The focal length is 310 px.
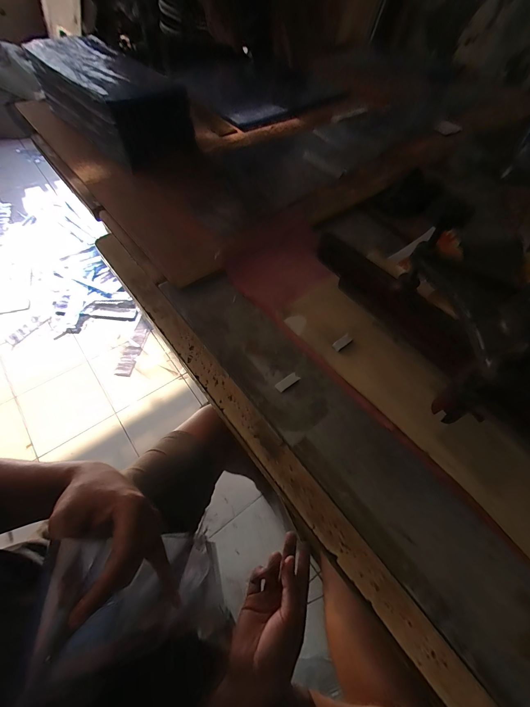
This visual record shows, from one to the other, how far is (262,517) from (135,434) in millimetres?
618

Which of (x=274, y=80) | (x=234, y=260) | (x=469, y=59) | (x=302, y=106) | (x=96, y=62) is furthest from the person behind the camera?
(x=469, y=59)

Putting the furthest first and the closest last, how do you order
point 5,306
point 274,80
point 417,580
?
point 5,306 > point 274,80 > point 417,580

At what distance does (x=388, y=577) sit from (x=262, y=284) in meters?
0.371

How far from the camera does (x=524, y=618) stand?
10.82 inches

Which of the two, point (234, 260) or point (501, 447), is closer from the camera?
point (501, 447)

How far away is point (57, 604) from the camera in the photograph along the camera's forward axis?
23.4cm

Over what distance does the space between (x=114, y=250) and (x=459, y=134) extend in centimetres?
87.5

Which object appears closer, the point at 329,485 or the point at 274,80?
the point at 329,485

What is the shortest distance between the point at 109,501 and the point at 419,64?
1891 millimetres

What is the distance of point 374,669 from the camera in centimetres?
48.2

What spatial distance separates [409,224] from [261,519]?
1.026 meters

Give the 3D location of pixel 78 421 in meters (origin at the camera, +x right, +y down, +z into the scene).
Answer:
(-0.786, 0.288, 1.308)

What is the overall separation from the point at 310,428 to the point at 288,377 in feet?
0.221

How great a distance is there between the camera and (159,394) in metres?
1.363

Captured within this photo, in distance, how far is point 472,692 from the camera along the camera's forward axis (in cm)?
25.1

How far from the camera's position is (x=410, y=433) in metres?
0.352

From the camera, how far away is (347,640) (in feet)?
1.714

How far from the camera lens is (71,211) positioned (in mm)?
2066

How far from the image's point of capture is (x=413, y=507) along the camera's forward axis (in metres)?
0.317

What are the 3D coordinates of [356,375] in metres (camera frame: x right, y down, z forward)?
(0.116, 0.028, 0.396)

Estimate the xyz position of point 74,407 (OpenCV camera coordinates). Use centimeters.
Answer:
(-81.7, 23.3, 133.1)

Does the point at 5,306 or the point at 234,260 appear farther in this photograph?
the point at 5,306
